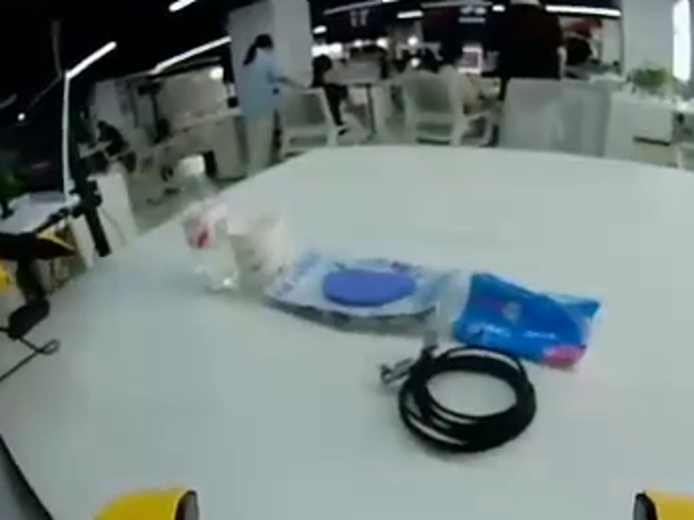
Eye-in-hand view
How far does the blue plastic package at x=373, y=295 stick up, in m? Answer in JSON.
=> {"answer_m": 0.022}
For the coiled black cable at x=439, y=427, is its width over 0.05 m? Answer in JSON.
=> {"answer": true}
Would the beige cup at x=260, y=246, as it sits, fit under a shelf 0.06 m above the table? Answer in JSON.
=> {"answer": false}
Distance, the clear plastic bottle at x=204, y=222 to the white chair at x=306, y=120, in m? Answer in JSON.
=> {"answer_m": 2.888}
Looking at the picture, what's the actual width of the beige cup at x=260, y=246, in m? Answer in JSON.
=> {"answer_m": 0.067}
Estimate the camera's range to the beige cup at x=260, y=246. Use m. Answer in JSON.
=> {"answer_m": 0.475}
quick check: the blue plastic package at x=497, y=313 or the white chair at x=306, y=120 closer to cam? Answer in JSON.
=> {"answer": "blue plastic package"}
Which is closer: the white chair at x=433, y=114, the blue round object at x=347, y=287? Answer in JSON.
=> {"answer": "blue round object"}
